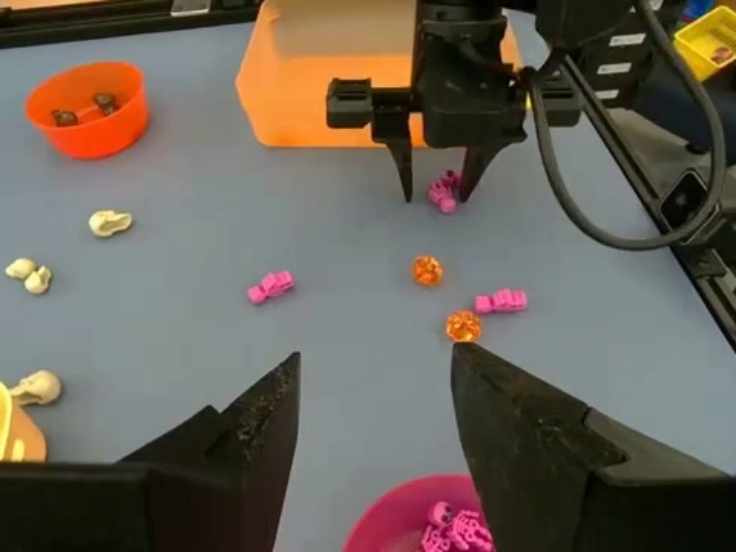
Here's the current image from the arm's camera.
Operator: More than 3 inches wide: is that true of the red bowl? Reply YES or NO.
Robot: YES
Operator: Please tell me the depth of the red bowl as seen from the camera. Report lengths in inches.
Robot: About 21.3 inches
